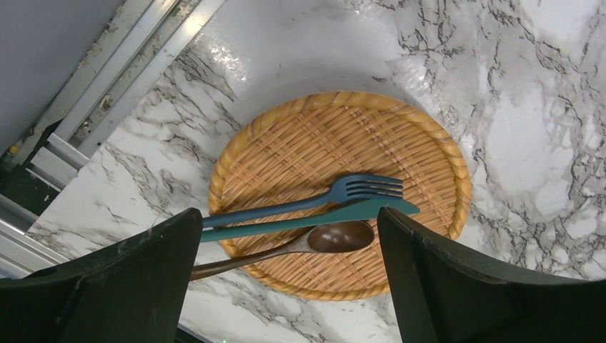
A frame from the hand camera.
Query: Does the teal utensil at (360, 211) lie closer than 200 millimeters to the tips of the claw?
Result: yes
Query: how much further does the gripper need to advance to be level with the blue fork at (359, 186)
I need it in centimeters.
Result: 4.9 centimeters
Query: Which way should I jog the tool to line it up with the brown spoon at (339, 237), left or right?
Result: right
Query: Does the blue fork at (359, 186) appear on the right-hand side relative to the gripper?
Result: yes
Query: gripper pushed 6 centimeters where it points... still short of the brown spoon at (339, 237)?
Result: no
